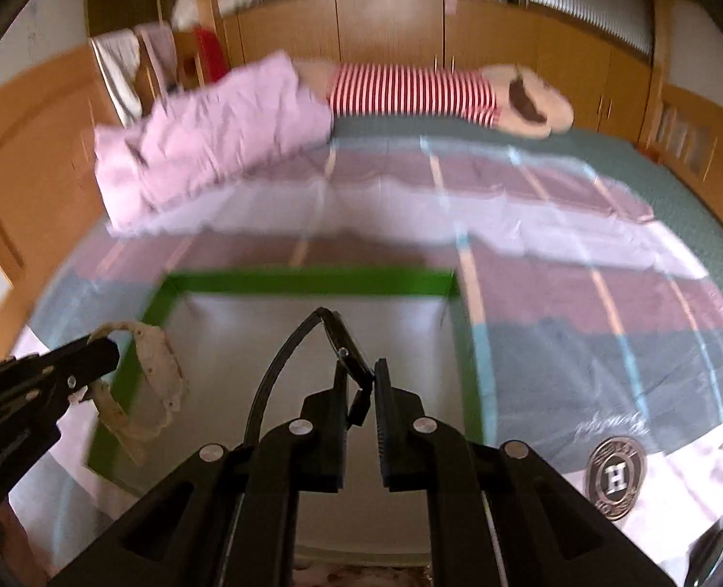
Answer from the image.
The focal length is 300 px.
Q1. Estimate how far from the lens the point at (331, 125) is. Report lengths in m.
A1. About 0.59 m

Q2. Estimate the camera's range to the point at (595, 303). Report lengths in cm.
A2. About 27 cm

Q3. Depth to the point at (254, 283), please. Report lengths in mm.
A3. About 246 mm

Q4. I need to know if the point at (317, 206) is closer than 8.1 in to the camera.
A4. Nope

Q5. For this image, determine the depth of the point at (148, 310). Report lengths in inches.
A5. About 9 in

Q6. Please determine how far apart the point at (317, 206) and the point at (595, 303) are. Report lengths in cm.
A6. About 40 cm

